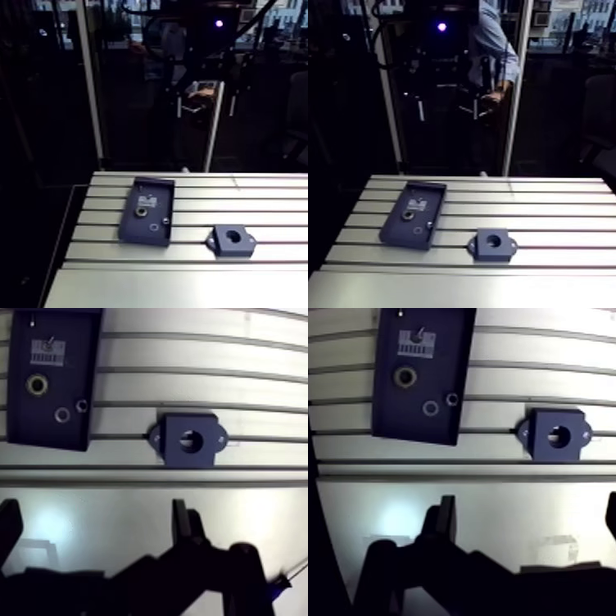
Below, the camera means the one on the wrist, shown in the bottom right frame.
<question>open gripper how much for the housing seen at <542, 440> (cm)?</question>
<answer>About 8.1cm, judging by the image.</answer>
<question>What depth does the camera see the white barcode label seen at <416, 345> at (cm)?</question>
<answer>Approximately 40.6cm.</answer>
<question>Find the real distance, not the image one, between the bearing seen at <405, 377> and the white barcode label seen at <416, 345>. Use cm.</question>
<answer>Estimated: 4.8cm.</answer>
